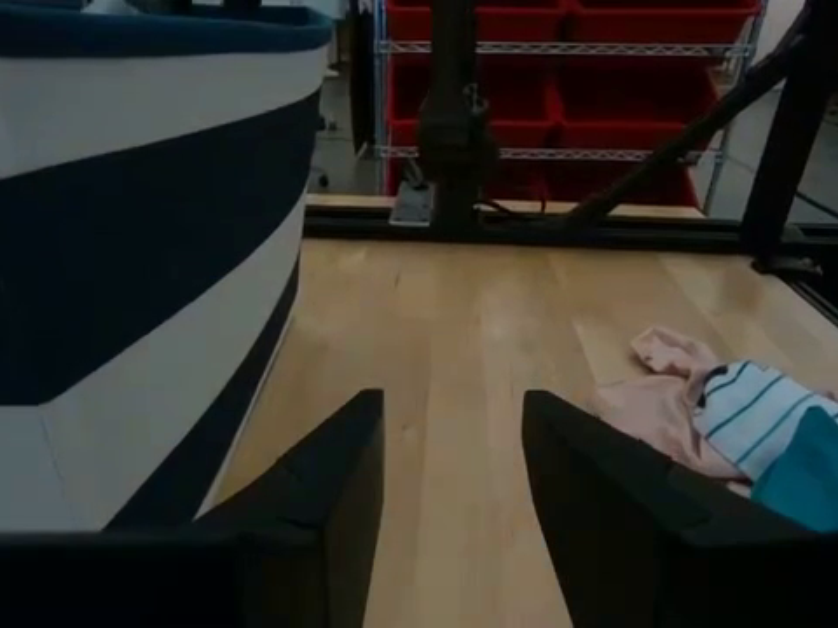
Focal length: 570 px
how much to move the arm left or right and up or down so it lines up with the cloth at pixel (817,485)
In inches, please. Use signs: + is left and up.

[-8.0, -5.0]

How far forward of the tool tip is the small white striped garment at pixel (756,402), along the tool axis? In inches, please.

9.3

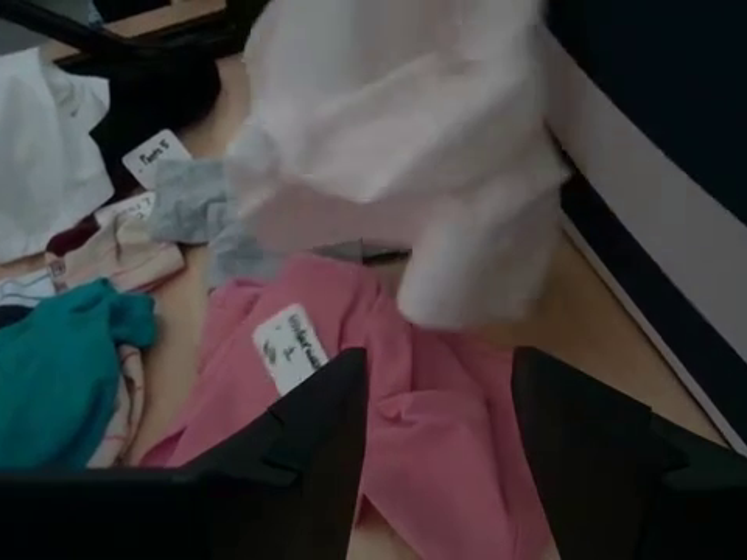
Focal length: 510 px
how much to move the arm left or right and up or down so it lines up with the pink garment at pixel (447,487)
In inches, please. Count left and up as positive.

[-0.5, -4.3]

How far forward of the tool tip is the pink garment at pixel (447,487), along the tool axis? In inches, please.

3.2

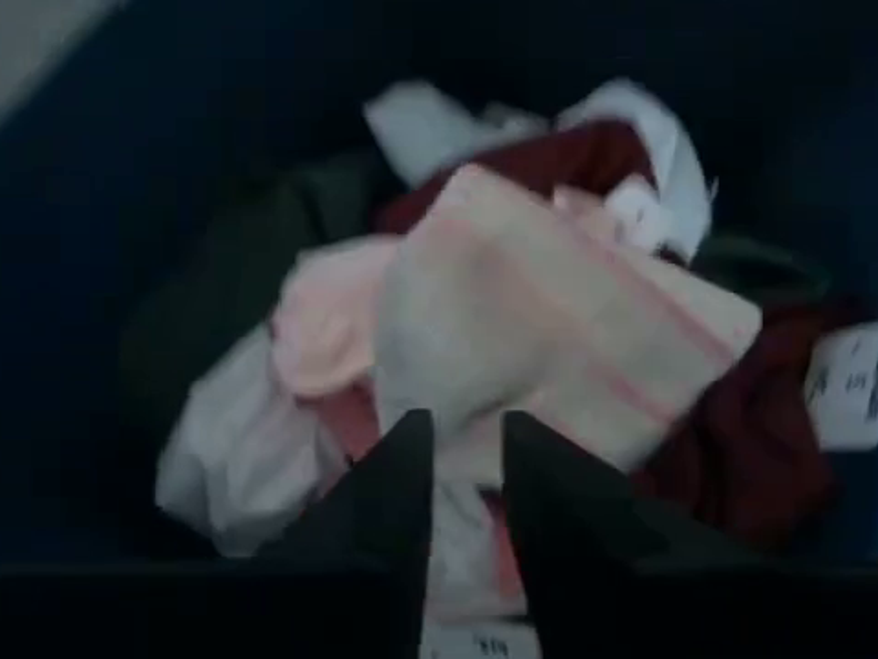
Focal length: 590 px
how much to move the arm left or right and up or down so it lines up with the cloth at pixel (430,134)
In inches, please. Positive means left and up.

[0.2, 1.9]

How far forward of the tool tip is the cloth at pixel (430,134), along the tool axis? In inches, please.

7.7

